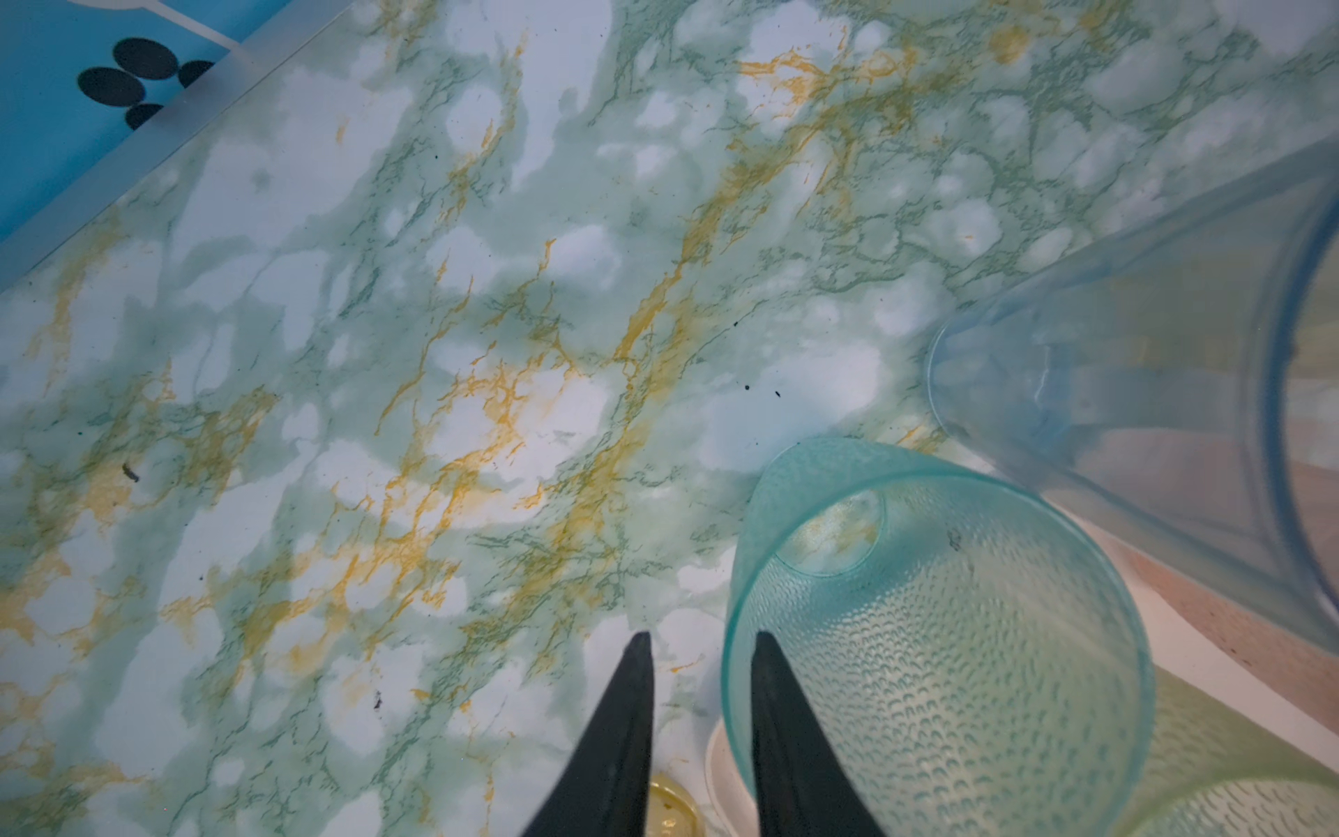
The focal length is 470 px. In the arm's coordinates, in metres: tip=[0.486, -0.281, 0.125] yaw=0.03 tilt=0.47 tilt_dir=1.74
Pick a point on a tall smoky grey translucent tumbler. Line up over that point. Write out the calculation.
Tall smoky grey translucent tumbler: at (1137, 381)
Where the gripper would land: (710, 514)
Gap right in the picture ≈ 0.075 m
Gap up in the picture ≈ 0.052 m
Picture right, in the arm's axes = (cos(yaw), sin(yaw)) = (cos(0.03), sin(0.03)) = (1.000, 0.030)
Picture up, in the arm's axes = (-sin(yaw), cos(yaw)) = (-0.030, 1.000)
Move = gap right × picture right + gap up × picture up = 0.075 × (1.000, 0.030) + 0.052 × (-0.030, 1.000) = (0.073, 0.054) m
New position = tip + move = (0.486, -0.281) + (0.073, 0.054) = (0.559, -0.227) m
Length of the move = √(0.073² + 0.054²) = 0.091 m
Lined up before moving (within 0.02 m)? 0.091 ≥ 0.02, so no
